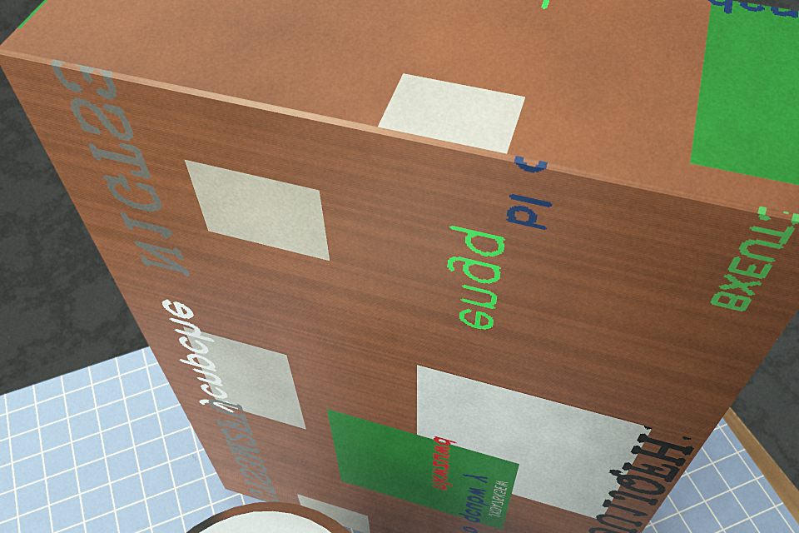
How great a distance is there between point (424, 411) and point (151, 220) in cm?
9.0

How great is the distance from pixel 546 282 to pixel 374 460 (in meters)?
0.124

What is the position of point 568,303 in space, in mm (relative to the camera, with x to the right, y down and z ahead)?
(34, 7, 158)

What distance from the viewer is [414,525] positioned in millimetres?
296

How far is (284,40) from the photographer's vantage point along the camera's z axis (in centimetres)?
15.2

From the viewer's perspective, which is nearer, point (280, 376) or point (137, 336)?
point (280, 376)

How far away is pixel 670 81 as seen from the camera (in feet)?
0.468

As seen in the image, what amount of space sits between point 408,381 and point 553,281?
0.065 m

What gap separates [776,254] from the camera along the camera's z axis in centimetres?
13.0

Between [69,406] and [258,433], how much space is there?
0.451 ft

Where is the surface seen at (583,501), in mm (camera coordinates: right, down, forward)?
(55, 70, 232)

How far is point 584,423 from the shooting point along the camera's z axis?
0.639 feet

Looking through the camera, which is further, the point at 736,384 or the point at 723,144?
the point at 736,384

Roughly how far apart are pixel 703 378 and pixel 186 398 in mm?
172

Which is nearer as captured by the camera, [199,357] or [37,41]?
[37,41]

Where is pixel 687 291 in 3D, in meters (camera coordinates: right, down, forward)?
(0.053, 0.005, 0.144)

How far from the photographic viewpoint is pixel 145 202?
178 millimetres

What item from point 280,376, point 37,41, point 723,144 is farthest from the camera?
point 280,376

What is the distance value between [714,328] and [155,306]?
0.145m

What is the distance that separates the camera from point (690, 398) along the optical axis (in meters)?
0.172

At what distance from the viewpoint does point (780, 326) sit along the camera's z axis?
0.472ft

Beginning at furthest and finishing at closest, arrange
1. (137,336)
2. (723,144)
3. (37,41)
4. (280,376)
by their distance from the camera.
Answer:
(137,336) → (280,376) → (37,41) → (723,144)

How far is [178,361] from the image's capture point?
0.243 metres
